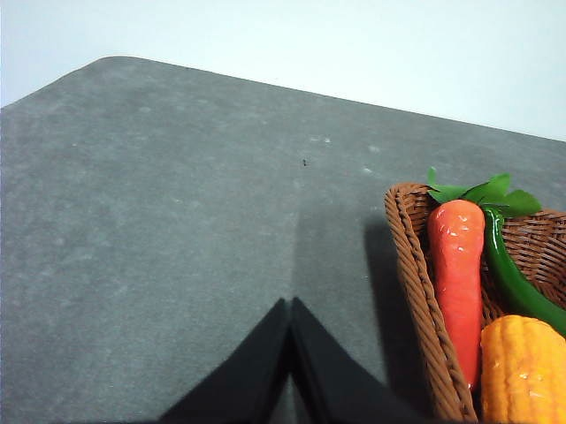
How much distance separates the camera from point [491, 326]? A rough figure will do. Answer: Point [491, 326] appears at a camera distance of 24 cm.
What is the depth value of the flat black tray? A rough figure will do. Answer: I don't see any flat black tray in this image.
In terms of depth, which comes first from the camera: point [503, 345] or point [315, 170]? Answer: The nearer to the camera, of point [503, 345] and point [315, 170], is point [503, 345].
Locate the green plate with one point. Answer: I'd need a view that shows the green plate, and this one doesn't.
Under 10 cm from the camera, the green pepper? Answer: no
